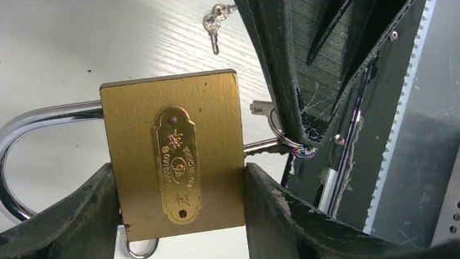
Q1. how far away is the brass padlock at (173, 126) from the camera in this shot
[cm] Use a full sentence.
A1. The brass padlock at (173, 126) sits 13.1 centimeters from the camera.

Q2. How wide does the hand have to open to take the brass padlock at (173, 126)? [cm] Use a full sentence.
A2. Side to side, the width of the brass padlock at (173, 126) is about 4.9 centimeters.

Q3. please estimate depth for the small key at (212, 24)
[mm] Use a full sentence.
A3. The distance between the lens and the small key at (212, 24) is 313 millimeters.

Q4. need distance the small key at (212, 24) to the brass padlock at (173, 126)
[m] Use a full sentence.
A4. Going straight from the small key at (212, 24) to the brass padlock at (173, 126) covers 0.204 meters.

